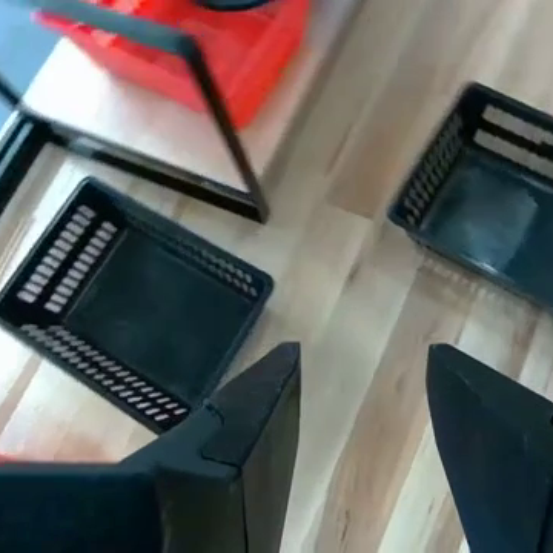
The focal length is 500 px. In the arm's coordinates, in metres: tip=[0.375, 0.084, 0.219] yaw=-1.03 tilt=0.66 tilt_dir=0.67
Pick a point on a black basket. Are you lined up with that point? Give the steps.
Black basket: pixel (536, 205)
Where the gripper would land, going straight down: (380, 416)
Error right in the image ≈ 0.118 m
Error up in the image ≈ 0.146 m
Image right, in the arm's axes = (cos(yaw), sin(yaw)) = (cos(-1.03), sin(-1.03)) = (0.515, -0.857)
Image up, in the arm's axes = (-sin(yaw), cos(yaw)) = (0.857, 0.515)
Move = error right × image right + error up × image up = 0.118 × (0.515, -0.857) + 0.146 × (0.857, 0.515) = (0.186, -0.026) m
Target = tip + move = (0.375, 0.084) + (0.186, -0.026) = (0.561, 0.058) m
Length of the move = √(0.186² + (-0.026)²) = 0.188 m
Lined up (within 0.02 m)? 0.188 ≥ 0.02, so no
